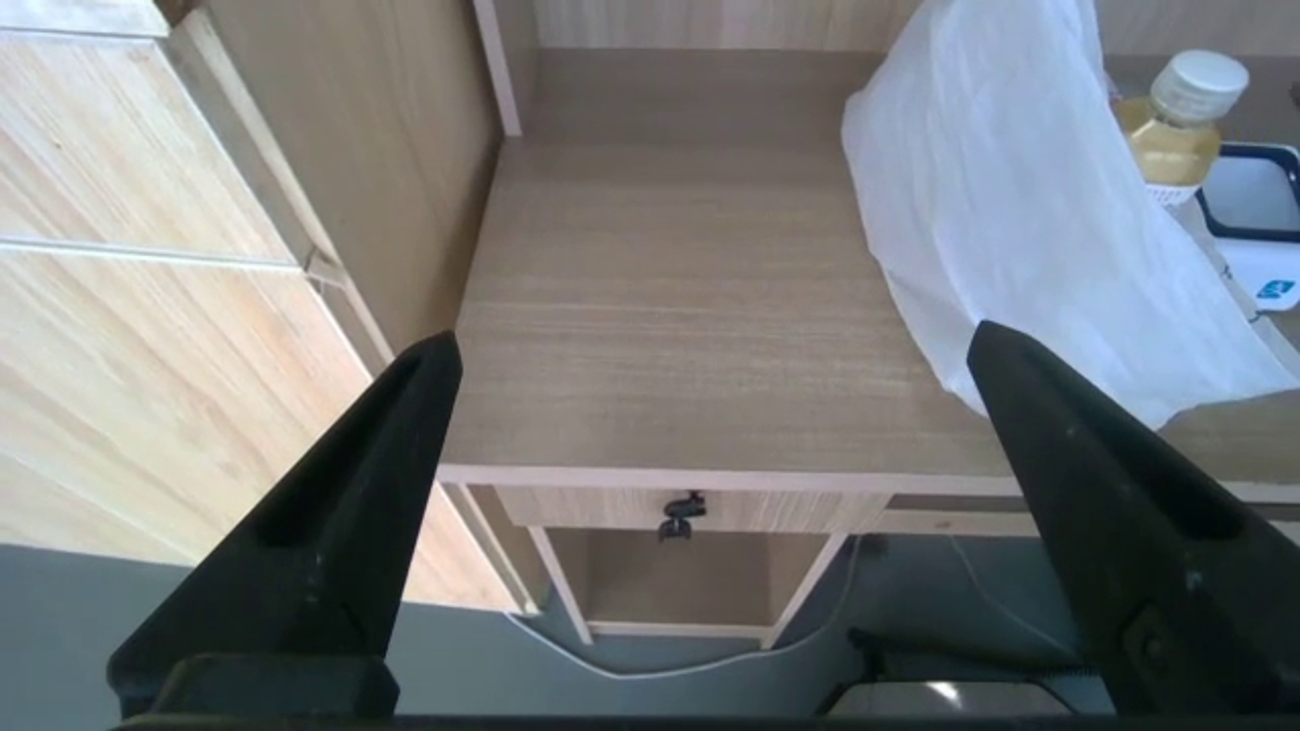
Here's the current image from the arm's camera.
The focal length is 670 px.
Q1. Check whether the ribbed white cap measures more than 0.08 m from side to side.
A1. No.

